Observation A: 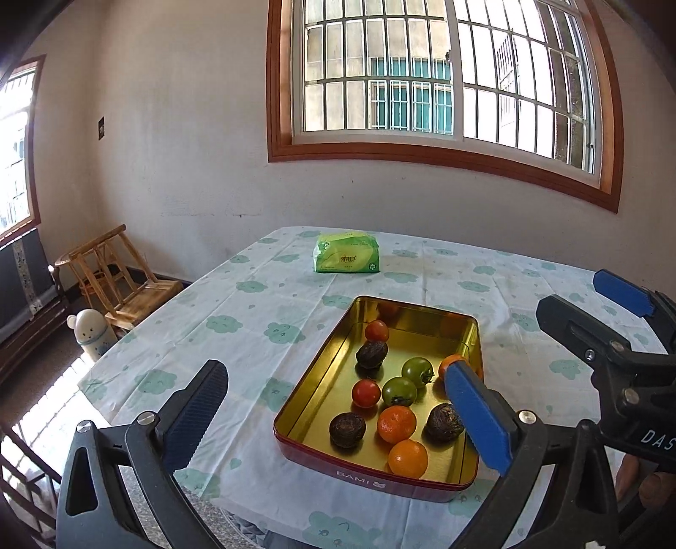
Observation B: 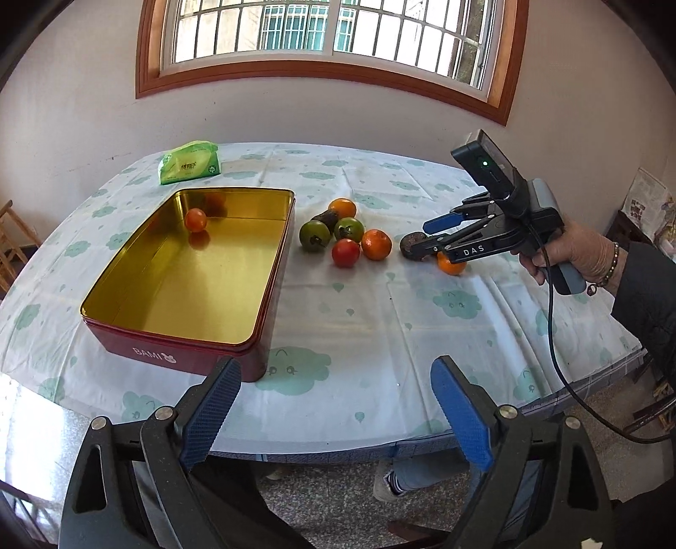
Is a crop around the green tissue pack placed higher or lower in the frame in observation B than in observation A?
higher
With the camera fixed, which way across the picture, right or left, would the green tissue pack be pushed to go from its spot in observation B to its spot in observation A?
right
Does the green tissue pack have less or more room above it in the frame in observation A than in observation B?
more
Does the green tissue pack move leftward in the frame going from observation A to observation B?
yes
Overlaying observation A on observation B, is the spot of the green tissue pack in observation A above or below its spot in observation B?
below
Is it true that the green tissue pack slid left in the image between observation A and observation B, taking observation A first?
yes
